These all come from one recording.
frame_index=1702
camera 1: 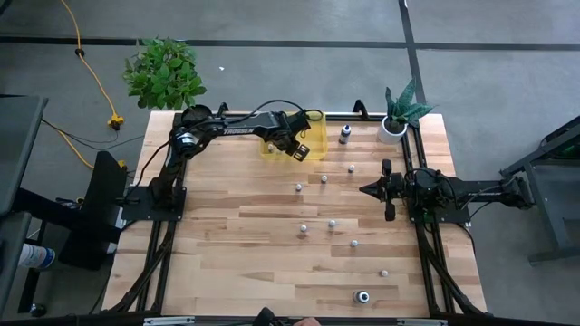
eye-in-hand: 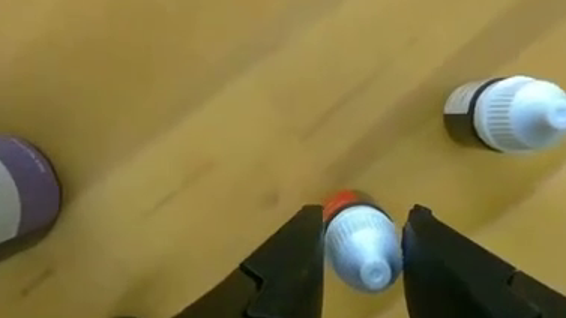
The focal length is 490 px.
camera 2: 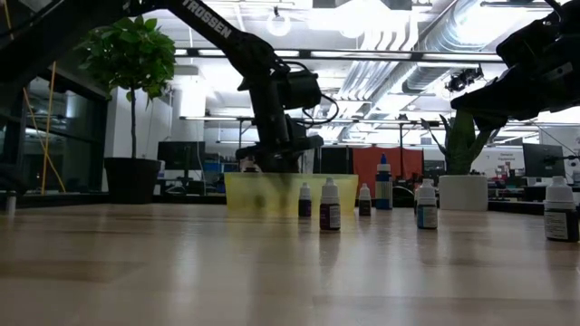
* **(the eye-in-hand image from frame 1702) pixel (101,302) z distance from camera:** 0.149 m.
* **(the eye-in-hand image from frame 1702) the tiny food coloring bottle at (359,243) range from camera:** 0.099 m.
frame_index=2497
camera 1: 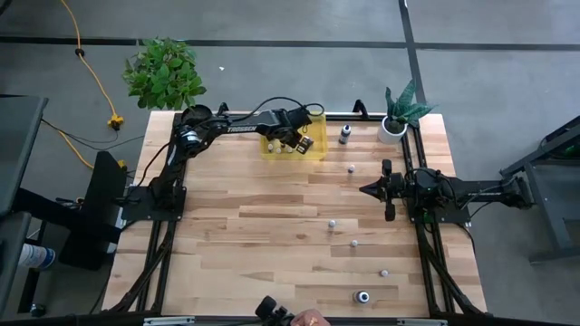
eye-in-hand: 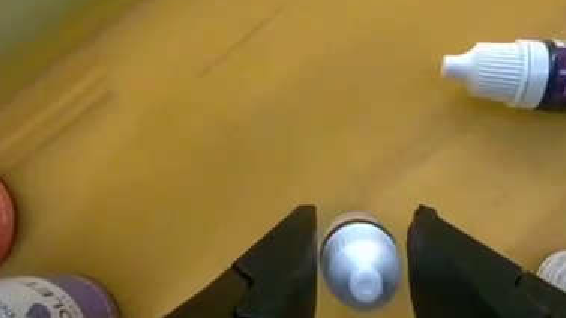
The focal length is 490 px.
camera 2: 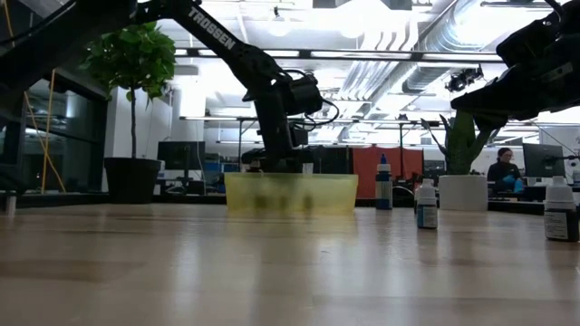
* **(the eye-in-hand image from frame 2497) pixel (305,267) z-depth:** 0.079 m.
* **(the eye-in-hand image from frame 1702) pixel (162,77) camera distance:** 0.147 m.
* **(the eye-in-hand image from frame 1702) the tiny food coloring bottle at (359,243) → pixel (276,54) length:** 0.067 m.
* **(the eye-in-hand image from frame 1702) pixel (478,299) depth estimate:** 0.064 m.
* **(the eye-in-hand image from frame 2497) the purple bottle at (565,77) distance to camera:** 0.113 m.
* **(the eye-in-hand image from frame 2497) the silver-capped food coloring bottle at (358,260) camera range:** 0.103 m.
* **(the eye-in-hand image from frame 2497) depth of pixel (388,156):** 0.138 m.
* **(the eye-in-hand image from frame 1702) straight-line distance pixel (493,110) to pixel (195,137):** 0.083 m.
